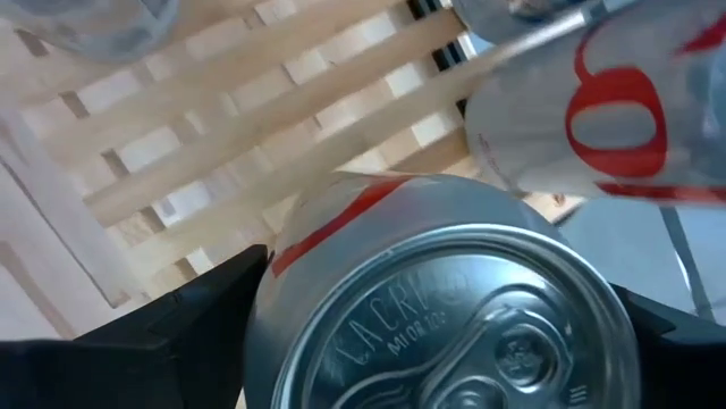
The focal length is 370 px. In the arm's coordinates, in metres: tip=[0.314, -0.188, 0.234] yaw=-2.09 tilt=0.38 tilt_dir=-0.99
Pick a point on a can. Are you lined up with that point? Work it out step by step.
Can: at (432, 306)
Where the gripper would land: (396, 263)
Error right in the picture ≈ -0.005 m (as if seen from straight overhead; perspective puts the point's pixel right of the landing spot)
Error up in the picture ≈ 0.001 m
Picture right, in the arm's axes = (cos(yaw), sin(yaw)) = (cos(-2.09), sin(-2.09)) = (-0.496, -0.868)
Picture up, in the arm's axes = (-sin(yaw), cos(yaw)) = (0.868, -0.496)
Move = error right × picture right + error up × picture up = -0.005 × (-0.496, -0.868) + 0.001 × (0.868, -0.496) = (0.003, 0.004) m
New position = tip + move = (0.314, -0.188) + (0.003, 0.004) = (0.317, -0.184) m
Length of the move = √(0.003² + 0.004²) = 0.005 m
Lined up (within 0.02 m)? 0.005 < 0.02, so yes
